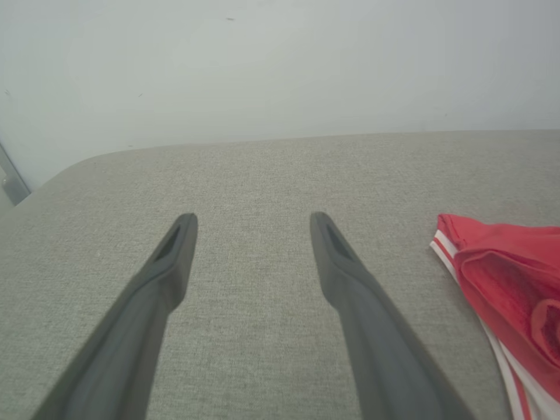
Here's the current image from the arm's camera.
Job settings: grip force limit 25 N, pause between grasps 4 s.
Prompt: What's the camera's distance to the point at (528,219)?
Response: Approx. 25.1 centimeters.

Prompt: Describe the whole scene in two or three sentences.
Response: Two grey gripper fingers reach out over a flat, textured grey surface that is mostly empty. A crumpled red fabric item with white striped trim lies at the right edge, partly out of view. A plain pale wall stands behind the surface.

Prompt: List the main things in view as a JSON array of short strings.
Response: ["red fabric item with white striped trim", "grey textured surface", "pale wall", "two grey gripper fingers"]

Prompt: What's the as-the-crow-flies distance from the point at (200,157) to the garment @ (546,291)?
Response: Approx. 38.6 centimeters.

Prompt: For this image, determine the depth of the garment @ (546,291).
Response: Approx. 15.6 centimeters.

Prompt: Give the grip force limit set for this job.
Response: 25 N

Prompt: Report the point-to-point distance between the point at (411,63) and the point at (528,219).
Response: Approx. 39.2 centimeters.

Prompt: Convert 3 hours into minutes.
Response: 180 minutes

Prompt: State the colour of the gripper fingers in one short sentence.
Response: The gripper fingers are grey.

